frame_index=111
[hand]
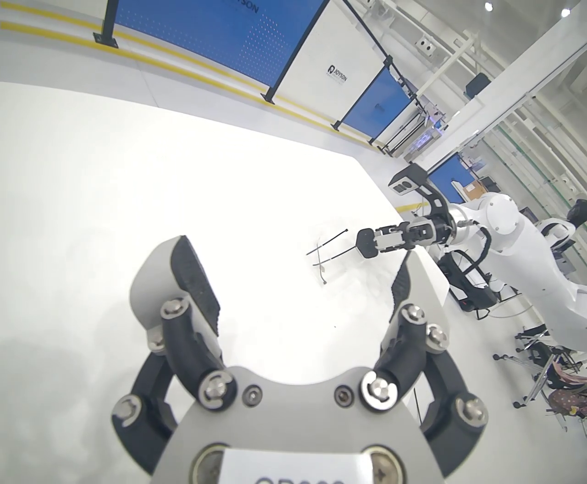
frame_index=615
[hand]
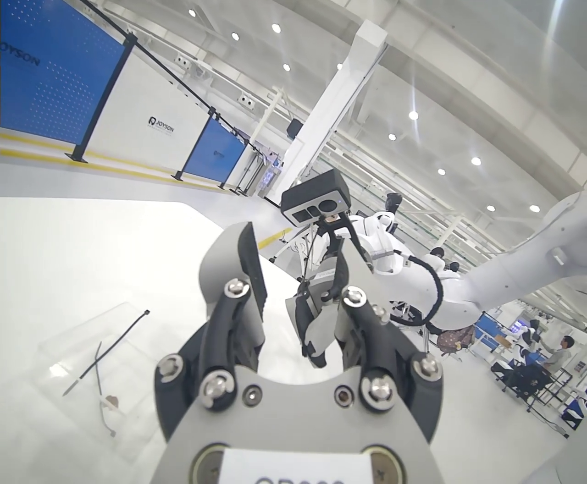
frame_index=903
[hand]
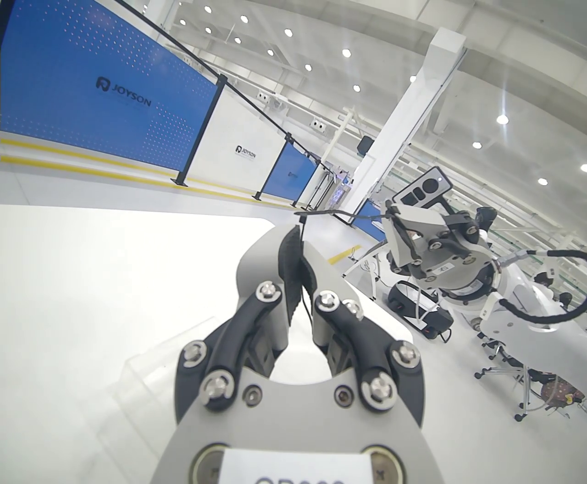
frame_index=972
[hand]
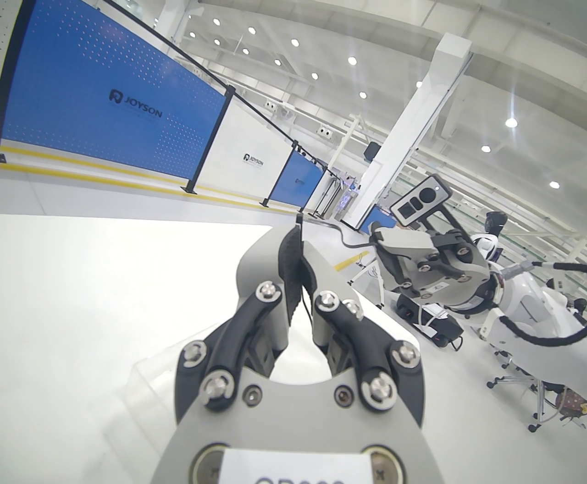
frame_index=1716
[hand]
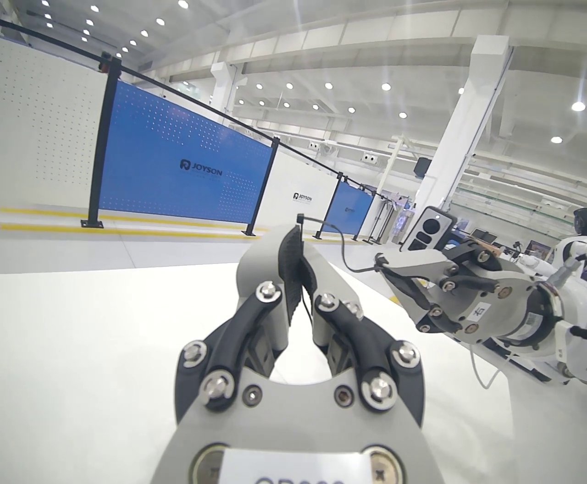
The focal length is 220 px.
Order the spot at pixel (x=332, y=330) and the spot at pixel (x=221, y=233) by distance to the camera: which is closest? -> spot at pixel (x=332, y=330)
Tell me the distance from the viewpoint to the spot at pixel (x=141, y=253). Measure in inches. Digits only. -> 62.7
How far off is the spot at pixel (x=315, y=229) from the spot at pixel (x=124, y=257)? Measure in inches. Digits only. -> 105.1
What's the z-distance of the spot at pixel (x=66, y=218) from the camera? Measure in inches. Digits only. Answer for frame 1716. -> 61.6
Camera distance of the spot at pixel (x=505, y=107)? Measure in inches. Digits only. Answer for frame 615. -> 130.0
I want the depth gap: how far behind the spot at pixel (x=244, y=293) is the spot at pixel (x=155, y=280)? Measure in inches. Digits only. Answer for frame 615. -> 10.7
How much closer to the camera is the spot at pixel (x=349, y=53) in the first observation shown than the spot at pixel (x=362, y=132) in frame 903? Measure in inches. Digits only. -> 121.7
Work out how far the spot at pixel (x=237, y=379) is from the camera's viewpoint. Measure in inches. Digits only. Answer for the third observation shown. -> 2.4
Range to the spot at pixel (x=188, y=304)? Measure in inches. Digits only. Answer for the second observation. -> 14.1
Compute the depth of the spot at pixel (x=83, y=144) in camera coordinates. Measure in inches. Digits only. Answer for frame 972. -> 58.6
